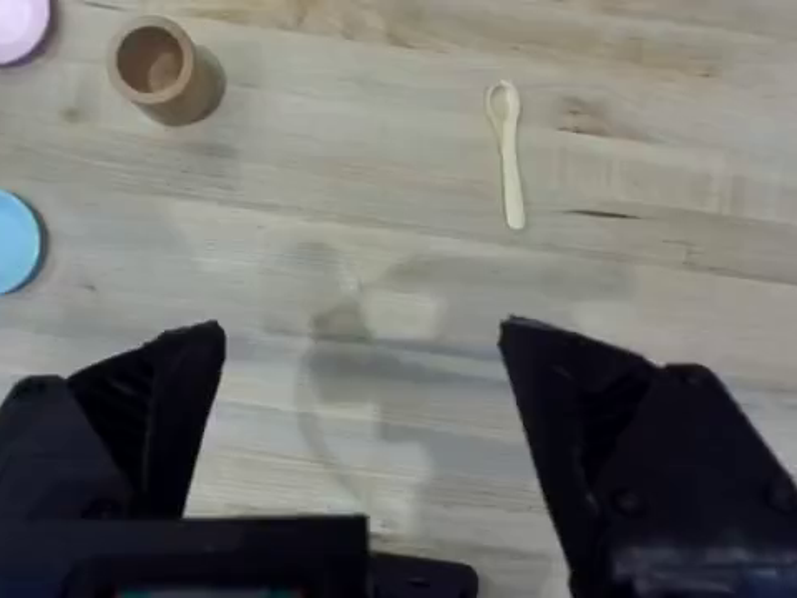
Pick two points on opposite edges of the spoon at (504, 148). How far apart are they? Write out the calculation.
Actual span ≈ 11.0 cm
Opposite edges: (502, 80), (508, 226)
Span in the image = √((508 − 502)² + (226 − 80)²) = 146 px
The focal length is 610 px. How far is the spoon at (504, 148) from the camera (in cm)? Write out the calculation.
Depth = focal length × actual span ÷ span in the image = 610 × 11.0 ÷ 146 = 46.0 cm
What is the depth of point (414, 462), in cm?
46.3
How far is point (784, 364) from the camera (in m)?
0.464
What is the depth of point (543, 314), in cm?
46.1
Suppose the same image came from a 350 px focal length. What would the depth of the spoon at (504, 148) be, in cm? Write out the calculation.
Depth = focal length × actual span ÷ span in the image = 350 × 11.0 ÷ 146 = 26.4 cm
